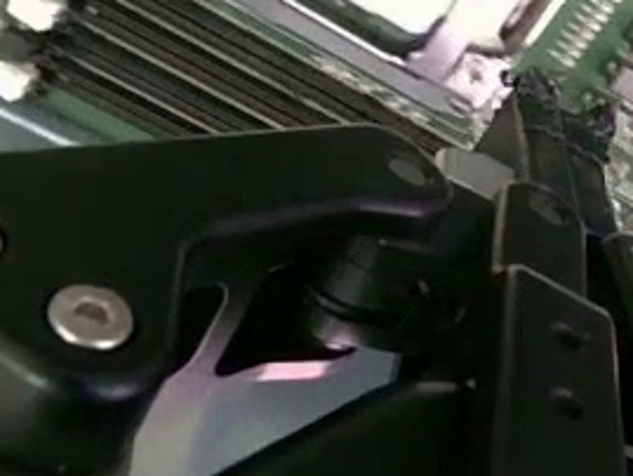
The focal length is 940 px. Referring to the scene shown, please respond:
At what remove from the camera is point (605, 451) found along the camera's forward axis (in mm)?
76

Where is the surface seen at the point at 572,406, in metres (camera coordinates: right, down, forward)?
(0.023, 0.015, 0.081)

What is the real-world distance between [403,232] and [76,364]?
4.6 cm

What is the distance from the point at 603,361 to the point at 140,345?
0.043 m

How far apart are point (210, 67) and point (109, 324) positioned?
0.542 feet

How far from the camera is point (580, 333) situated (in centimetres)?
9.1

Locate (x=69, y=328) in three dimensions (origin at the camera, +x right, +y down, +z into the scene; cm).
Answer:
(-1.8, 0.7, 7.4)

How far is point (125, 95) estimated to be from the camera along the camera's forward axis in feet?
0.794

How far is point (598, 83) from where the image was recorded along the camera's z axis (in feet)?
0.727

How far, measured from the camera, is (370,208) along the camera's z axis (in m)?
0.104

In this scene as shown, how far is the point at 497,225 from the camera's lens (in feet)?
0.360

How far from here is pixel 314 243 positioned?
0.341ft

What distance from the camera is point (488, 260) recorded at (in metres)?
0.105

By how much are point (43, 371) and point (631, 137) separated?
19.0 cm

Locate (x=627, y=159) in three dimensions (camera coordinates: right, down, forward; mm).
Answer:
(80, -20, 233)

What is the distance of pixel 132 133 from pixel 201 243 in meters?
0.165

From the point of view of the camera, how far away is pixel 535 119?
5.80 inches
